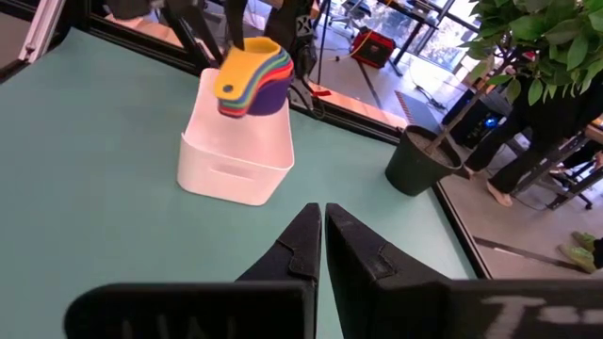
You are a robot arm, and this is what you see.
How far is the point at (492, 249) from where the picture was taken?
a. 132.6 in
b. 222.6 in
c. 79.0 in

c

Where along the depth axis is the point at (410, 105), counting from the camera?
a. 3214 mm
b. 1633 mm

a

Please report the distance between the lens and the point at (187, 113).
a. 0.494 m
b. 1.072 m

a

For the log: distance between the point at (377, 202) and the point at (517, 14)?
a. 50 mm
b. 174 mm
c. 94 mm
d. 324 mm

d

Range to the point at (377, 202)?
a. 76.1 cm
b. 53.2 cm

b

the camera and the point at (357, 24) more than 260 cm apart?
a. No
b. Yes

b

